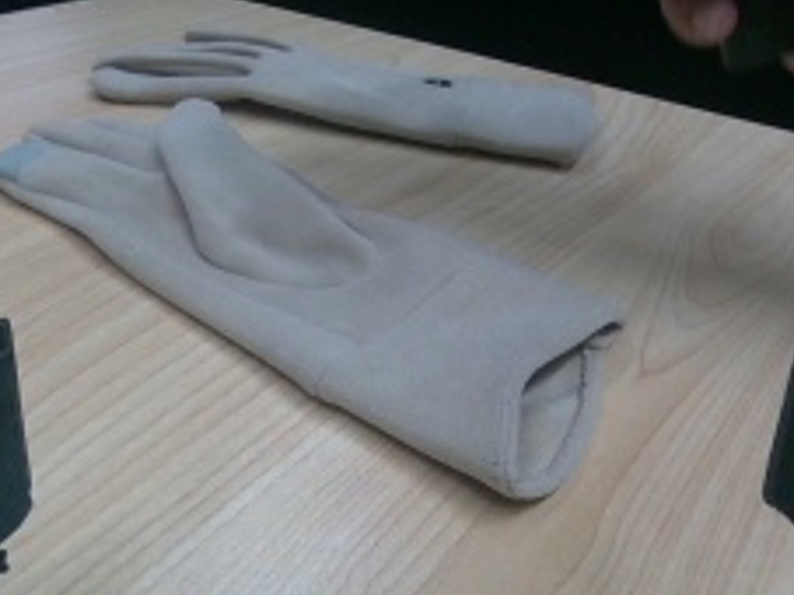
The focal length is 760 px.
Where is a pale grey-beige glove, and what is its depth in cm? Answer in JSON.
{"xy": [498, 117], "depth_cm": 34.6}
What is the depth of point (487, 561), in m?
0.159
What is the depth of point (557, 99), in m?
0.363
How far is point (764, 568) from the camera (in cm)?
16.0
